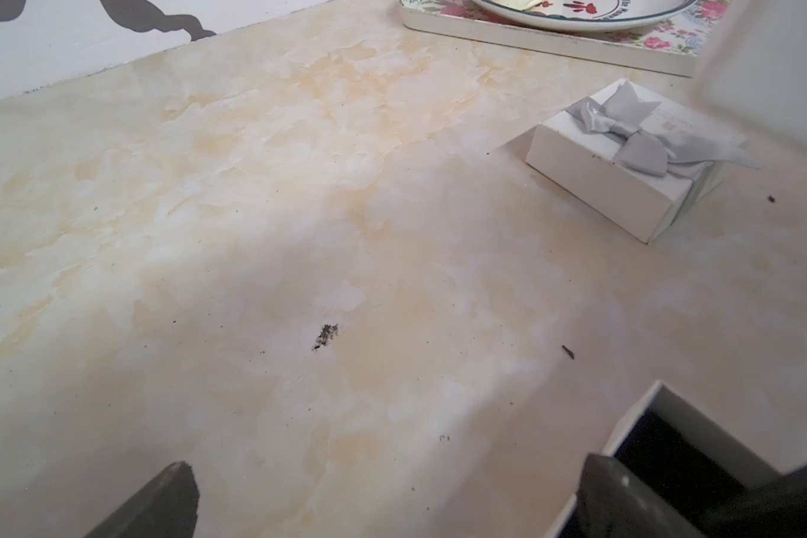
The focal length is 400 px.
Query: Would a person facing the camera need to reach to their left to get the box near (x=642, y=201)?
Result: Yes
Query: Hit the grey bow near (x=654, y=153) sideways toward the farthest side edge of the frame. Which way is that, right or left?
Result: Left
